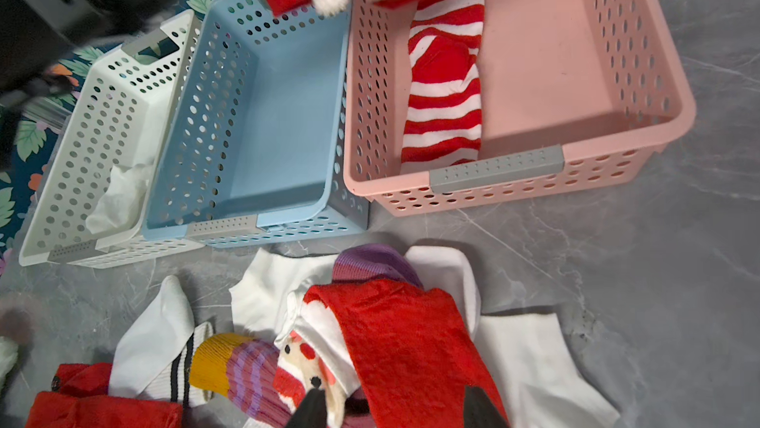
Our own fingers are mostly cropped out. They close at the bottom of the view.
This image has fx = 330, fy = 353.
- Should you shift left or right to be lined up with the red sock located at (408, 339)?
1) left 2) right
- 2
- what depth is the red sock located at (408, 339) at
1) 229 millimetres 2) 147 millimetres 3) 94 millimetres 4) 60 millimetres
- 1
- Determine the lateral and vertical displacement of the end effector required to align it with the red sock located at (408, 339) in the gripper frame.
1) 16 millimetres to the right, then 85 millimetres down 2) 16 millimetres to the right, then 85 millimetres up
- 1
